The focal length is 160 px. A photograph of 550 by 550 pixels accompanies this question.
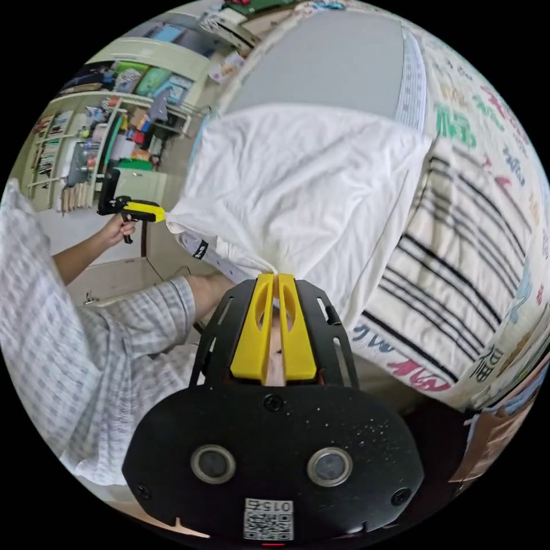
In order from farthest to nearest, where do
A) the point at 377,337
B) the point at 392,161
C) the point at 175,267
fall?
the point at 175,267 → the point at 377,337 → the point at 392,161

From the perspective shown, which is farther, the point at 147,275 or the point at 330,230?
the point at 147,275

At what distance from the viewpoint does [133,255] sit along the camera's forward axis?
1989mm

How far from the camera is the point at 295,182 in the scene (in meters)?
0.260

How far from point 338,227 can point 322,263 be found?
0.067 metres

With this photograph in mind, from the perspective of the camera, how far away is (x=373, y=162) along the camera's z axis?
19.1cm

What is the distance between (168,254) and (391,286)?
210.5 cm

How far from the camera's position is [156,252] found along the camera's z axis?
6.225 feet

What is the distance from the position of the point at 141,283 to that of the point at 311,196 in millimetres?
2295

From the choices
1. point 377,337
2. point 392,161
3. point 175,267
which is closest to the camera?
point 392,161

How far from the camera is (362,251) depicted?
23.5 cm

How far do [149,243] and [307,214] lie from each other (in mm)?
2710

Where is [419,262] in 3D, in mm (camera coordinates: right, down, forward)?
(231, -30, 196)

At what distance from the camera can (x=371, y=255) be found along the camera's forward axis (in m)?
0.231

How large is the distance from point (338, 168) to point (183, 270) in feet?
5.622

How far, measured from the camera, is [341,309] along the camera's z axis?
0.264 meters

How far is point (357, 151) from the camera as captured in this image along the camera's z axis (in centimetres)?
19.8

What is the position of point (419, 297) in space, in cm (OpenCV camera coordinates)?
(23.9, 2.8, 20.1)

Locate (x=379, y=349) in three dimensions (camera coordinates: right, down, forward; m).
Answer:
(0.200, 0.131, 0.254)

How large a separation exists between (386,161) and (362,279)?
0.667ft

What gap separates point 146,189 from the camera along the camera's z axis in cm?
133.5

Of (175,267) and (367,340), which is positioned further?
(175,267)

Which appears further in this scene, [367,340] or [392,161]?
[367,340]
